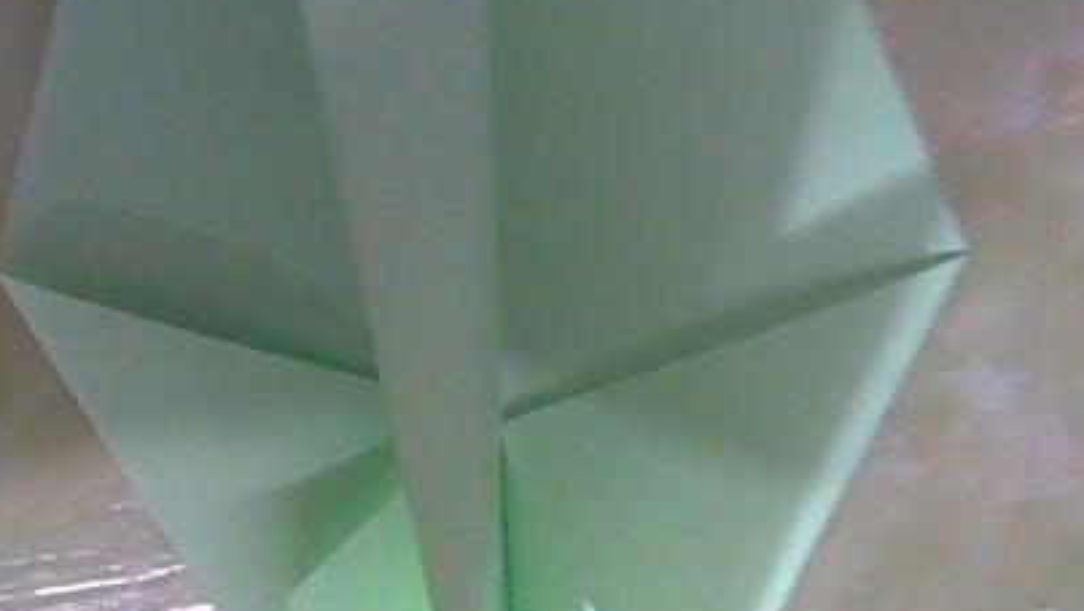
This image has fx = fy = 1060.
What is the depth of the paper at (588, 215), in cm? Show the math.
Real size ~ 10.6 cm
Edge pixels: (92, 421), (894, 88)
Size in pixels = sqrt((894 - 92)**2 + (421 - 88)**2) = 868 px
Depth = focal length * real size / size in pixels = 1060 * 10.6 / 868 = 12.9 cm
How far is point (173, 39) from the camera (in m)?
0.113
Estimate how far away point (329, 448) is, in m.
0.122
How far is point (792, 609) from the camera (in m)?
0.150
